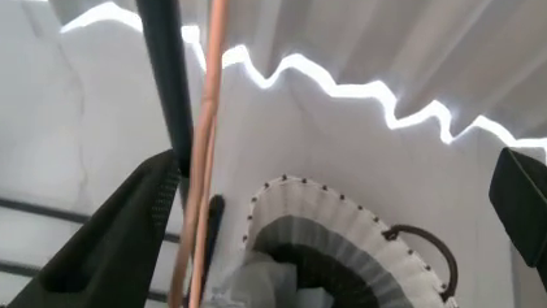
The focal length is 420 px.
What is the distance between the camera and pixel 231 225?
1127 millimetres

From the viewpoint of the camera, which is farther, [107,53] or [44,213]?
[107,53]

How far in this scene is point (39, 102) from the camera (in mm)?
1189

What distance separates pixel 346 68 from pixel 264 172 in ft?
1.294

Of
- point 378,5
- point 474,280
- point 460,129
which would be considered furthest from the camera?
point 460,129

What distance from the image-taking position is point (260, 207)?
73.3 cm

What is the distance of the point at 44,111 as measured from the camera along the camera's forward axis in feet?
3.875

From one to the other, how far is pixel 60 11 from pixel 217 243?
2.593 feet

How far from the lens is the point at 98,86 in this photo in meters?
1.233

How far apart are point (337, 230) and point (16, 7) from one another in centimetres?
114.9

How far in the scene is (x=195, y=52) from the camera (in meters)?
1.312

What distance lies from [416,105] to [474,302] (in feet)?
1.990

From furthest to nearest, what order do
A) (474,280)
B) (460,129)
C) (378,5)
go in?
(460,129), (474,280), (378,5)

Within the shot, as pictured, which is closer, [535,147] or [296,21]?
[296,21]

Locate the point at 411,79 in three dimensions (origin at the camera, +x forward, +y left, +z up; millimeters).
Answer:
(1223, -408, 218)

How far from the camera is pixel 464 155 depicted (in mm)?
1337

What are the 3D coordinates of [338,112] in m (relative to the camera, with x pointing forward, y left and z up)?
(1.322, -0.207, 0.130)

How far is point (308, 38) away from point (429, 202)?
23.71 inches

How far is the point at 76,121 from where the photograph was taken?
118.2 centimetres

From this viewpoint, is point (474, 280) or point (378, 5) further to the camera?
point (474, 280)

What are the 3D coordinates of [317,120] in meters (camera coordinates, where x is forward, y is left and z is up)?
(1.298, -0.139, 0.103)

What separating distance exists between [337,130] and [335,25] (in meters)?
0.326

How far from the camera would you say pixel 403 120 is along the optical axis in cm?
133.7
